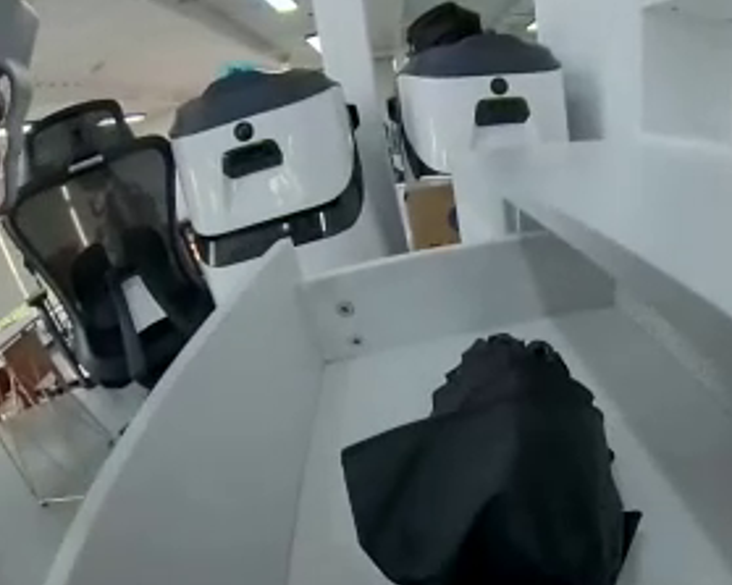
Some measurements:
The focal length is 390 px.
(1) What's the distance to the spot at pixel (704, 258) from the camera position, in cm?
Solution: 11.9 cm
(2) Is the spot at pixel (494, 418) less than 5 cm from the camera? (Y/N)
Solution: N
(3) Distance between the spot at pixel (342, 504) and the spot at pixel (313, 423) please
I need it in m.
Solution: 0.091 m
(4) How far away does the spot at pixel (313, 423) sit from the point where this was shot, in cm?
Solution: 30.7 cm
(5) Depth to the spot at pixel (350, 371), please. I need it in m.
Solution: 0.358 m
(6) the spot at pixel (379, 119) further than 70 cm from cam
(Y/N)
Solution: Y
